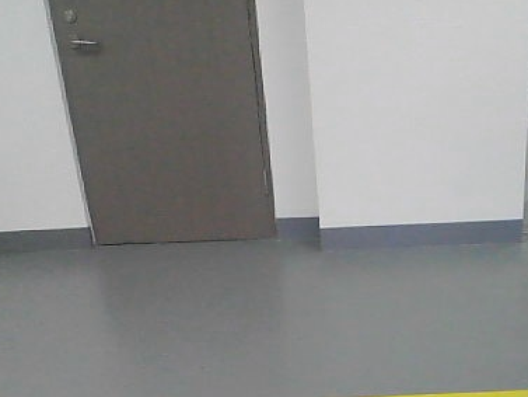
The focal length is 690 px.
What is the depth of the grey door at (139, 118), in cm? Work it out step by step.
True size ≈ 91.7 cm
Edges: (71, 124), (265, 107)
Apparent size = sqrt((265 - 71)^2 + (124 - 107)^2) = 195 px
Distance from the camera = focal length * true size / apparent size = 690 * 91.7 / 195 = 324.5 cm
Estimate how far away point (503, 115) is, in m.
3.090
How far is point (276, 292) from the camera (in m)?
2.800
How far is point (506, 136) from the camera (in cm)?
312.2
